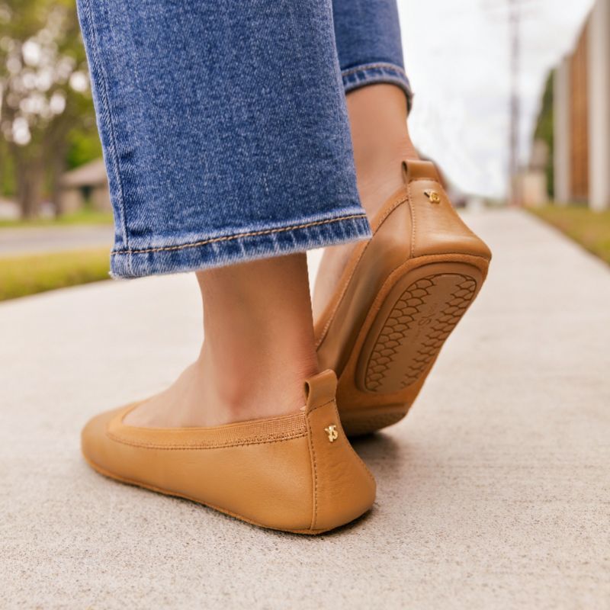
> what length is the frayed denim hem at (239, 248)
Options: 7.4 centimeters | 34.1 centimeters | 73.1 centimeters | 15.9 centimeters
15.9 centimeters
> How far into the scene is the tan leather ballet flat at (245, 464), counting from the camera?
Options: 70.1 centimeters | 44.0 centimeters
70.1 centimeters
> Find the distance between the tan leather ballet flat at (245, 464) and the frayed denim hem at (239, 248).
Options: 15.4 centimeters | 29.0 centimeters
15.4 centimeters
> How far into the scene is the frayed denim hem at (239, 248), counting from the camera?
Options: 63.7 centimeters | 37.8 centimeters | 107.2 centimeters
63.7 centimeters
